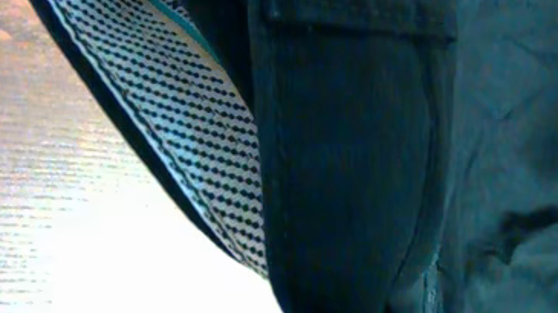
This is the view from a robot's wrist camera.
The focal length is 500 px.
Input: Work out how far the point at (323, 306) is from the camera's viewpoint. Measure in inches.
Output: It's about 3.3 inches away.
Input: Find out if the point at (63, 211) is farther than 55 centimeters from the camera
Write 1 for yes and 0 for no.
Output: 0
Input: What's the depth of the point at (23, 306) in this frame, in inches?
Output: The depth is 10.3 inches.
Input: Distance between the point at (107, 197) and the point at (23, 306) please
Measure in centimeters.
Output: 6.7 centimeters or so.
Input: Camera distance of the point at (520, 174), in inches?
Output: About 11.0 inches.
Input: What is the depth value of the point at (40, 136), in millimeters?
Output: Close to 253 millimeters.
